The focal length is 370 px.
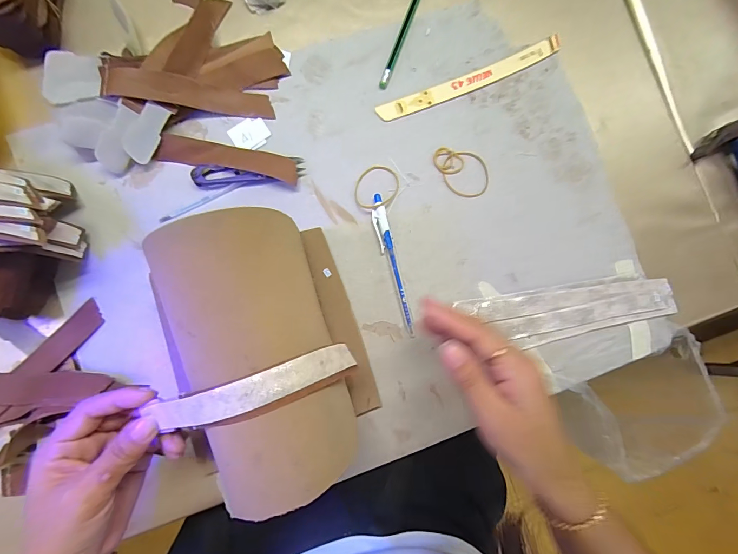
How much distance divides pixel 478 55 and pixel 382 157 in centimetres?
14.9

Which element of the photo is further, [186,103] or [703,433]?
[703,433]

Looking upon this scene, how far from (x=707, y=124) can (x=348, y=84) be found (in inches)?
15.34

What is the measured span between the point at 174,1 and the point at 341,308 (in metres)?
0.337

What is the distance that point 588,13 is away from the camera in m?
0.391

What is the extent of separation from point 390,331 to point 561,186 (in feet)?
0.739

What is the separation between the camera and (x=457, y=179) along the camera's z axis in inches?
14.40

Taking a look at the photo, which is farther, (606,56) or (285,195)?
(606,56)

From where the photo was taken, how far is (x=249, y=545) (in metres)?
0.357

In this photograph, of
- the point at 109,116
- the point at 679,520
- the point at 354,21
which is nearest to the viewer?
the point at 109,116

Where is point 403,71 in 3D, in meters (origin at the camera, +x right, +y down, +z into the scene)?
(0.035, -0.206, 0.370)

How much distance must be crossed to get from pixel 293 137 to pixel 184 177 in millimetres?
110

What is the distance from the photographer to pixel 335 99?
36.2cm

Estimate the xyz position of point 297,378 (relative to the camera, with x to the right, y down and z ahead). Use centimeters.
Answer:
(-4.3, 6.2, 22.3)

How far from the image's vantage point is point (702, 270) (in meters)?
0.384

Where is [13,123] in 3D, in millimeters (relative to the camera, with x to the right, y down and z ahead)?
(-336, -145, 346)

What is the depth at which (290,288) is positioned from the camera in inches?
10.71

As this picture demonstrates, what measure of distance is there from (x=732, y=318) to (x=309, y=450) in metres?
1.388

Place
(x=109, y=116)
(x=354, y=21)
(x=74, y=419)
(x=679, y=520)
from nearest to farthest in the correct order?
1. (x=74, y=419)
2. (x=109, y=116)
3. (x=354, y=21)
4. (x=679, y=520)

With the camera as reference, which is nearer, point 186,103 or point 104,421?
point 104,421

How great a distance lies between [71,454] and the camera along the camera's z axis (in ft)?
0.786

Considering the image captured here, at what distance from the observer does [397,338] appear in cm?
35.0

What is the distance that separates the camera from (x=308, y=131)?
0.356 metres
